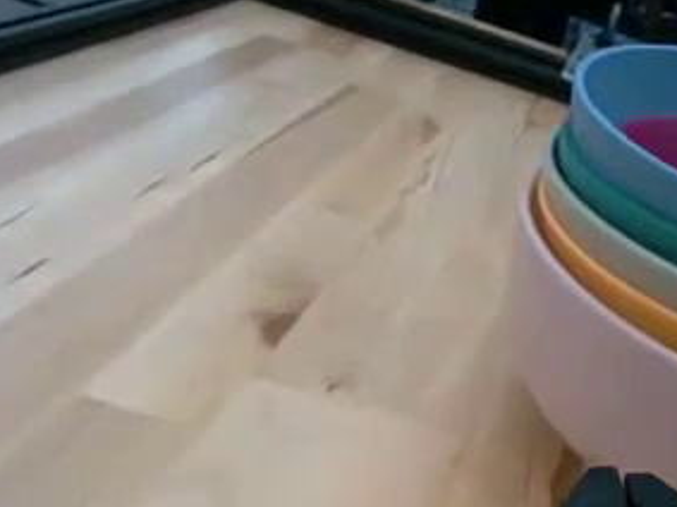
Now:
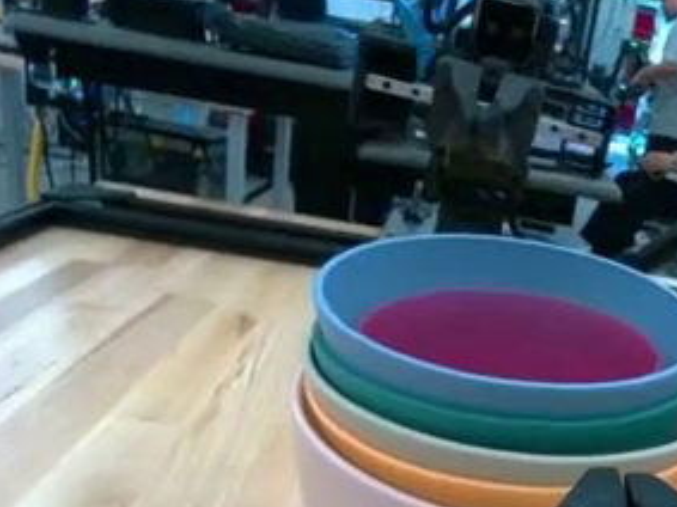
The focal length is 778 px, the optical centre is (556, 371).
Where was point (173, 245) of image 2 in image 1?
[358, 35]
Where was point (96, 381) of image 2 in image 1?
[285, 163]
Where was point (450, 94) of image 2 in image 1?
out of view
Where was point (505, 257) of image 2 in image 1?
out of view
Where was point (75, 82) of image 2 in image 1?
out of view
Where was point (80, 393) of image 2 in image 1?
[269, 172]
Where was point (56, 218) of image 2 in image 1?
out of view
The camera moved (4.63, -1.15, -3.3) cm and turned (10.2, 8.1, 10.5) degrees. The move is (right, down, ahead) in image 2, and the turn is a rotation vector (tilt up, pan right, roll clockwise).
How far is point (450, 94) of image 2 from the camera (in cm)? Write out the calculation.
Match in image 1: out of view, so can't triangulate
Estimated depth ≈ 52.0 cm
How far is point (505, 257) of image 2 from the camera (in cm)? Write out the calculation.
Match in image 1: out of view, so can't triangulate
Estimated depth ≈ 36.3 cm
